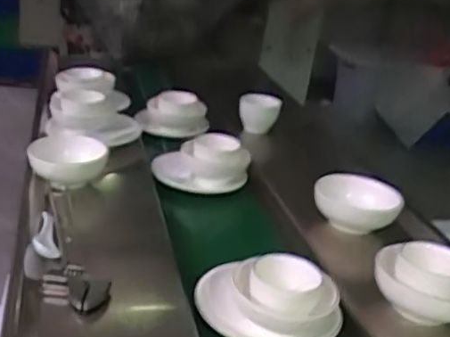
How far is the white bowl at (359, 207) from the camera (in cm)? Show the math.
Opposite edges: (313, 186), (402, 208)
Real size ≈ 13.5 cm
Size in the image = √((402 − 313)² + (208 − 186)²) = 92 px
Focal length ≈ 620 px
Depth = focal length × real size ÷ size in the image = 620 × 13.5 ÷ 92 = 91.0 cm
